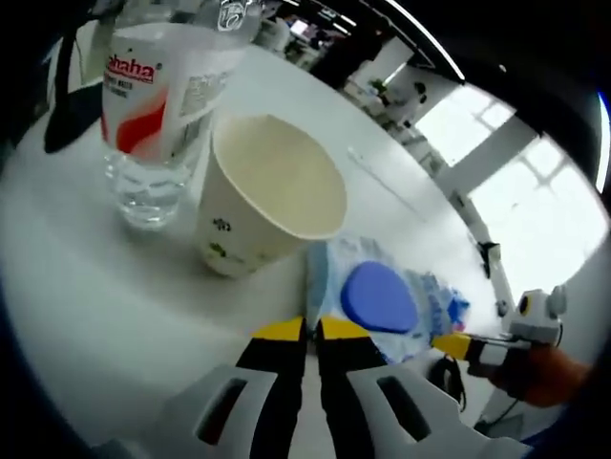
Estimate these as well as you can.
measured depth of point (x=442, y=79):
10.5 ft
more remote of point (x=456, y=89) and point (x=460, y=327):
Point (x=456, y=89)
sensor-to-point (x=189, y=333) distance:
0.3 ft
